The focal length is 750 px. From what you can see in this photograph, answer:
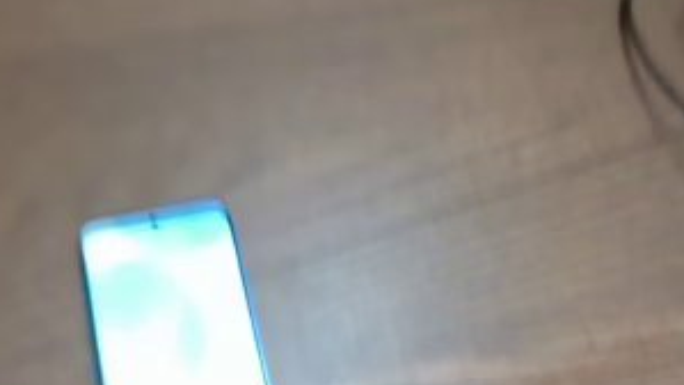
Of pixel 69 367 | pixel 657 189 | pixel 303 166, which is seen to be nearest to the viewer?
pixel 69 367

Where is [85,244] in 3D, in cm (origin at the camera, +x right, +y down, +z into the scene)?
(-12.6, 2.5, 35.7)

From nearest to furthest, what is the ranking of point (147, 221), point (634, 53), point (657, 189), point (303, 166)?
point (147, 221) → point (303, 166) → point (657, 189) → point (634, 53)

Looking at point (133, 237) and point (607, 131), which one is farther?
point (607, 131)

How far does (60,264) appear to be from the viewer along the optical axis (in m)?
0.358

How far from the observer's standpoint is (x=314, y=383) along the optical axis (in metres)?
0.357

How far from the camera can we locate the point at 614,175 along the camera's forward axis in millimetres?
430

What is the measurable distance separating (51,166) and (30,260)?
0.051 meters

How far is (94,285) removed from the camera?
35.0 centimetres

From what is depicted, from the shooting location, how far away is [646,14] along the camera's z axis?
47.9 centimetres

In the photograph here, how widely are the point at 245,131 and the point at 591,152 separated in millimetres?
196

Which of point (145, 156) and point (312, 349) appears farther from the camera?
point (145, 156)

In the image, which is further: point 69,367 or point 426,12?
point 426,12

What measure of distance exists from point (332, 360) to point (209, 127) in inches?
5.52

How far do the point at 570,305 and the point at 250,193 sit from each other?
0.580ft

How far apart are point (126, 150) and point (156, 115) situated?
0.025 meters

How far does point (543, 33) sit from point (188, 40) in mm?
212

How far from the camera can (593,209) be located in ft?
1.375

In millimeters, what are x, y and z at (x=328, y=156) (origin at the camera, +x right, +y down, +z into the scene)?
(-8, -19, 404)

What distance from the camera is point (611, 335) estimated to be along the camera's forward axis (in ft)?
1.287

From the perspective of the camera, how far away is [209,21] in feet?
1.395

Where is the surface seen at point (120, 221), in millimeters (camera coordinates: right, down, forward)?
(-113, 15, 371)

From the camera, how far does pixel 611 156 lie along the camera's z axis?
434mm
